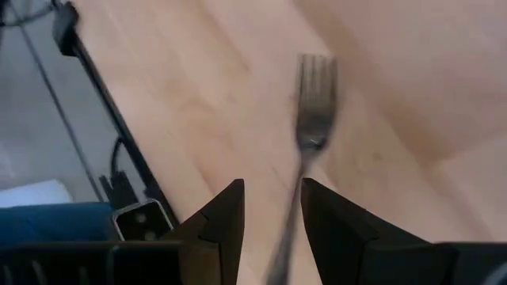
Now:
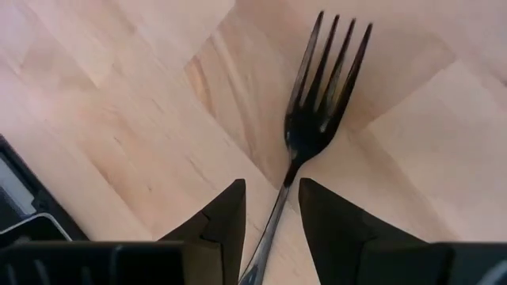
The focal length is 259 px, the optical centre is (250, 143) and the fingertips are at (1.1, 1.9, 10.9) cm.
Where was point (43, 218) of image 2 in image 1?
[154, 203]
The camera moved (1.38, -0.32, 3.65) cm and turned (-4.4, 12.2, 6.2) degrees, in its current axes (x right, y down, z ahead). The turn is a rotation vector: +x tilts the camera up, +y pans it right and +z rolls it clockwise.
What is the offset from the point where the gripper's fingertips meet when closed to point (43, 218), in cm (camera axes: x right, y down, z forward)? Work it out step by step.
Match in image 1: (154, 203)
Lens distortion: small
Without the rotation = (154, 203) rotated by (4.4, -12.2, -6.2) degrees = (94, 202)
Disparity in x = 94 - 43 = 51 px
Pixels from centre = 94 - 250 = -156 px
Depth = (focal length * move right - pixels from centre * move ahead) / disparity = (259 * 1.38 - (-156) * 3.65) / 51 = (357.42 - (-569.4)) / 51 = 926.82 / 51 = 18.2 cm
Right of the camera ~ -14.8 cm
Down from the camera ~ 5.4 cm
From the fingertips = (right, down, depth) - fingertips = (-14.8, 5.4, 18.2) - (1.1, 1.9, 10.9) = (-15.9, 3.5, 7.3) cm
Would the fingertips close on that exact spot? no
